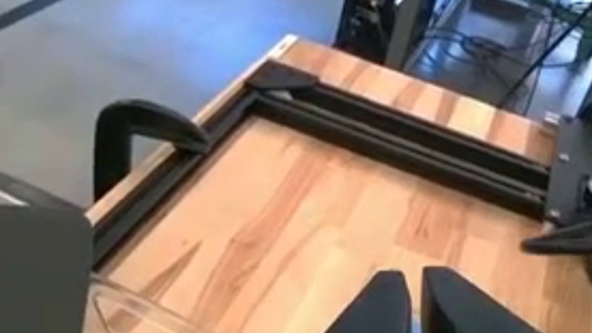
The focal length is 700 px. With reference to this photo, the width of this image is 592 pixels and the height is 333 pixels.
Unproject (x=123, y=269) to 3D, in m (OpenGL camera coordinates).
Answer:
(-0.125, -0.076, -0.519)

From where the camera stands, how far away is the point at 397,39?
1.962 meters

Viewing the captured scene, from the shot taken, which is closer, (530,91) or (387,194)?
(387,194)

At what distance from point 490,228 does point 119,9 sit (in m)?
2.320

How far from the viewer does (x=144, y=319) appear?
1.594 ft

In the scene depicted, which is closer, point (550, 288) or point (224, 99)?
point (550, 288)

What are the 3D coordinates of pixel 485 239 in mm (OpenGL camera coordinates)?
(171, -66, -611)

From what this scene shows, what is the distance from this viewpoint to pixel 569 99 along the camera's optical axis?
2564 millimetres

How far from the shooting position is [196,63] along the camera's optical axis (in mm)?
2456

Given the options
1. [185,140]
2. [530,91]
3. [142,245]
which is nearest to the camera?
[142,245]

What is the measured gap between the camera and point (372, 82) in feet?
2.631

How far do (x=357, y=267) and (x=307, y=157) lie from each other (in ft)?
0.483

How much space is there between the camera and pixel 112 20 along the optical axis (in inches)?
103.17

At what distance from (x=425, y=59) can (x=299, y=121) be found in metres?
1.984

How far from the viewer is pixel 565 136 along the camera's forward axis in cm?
73.1

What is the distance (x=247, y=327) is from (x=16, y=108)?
70.76 inches

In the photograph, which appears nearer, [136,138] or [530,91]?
[136,138]

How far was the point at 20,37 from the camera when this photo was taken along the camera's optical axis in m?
2.412

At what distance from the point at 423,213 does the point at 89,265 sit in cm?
34.1

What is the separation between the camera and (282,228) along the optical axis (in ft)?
1.906

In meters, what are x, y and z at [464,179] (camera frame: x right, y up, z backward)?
(0.163, -0.013, -0.661)

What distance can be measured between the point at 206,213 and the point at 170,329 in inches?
4.88

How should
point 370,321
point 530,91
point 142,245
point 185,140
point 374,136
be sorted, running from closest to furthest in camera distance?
point 370,321 → point 142,245 → point 185,140 → point 374,136 → point 530,91
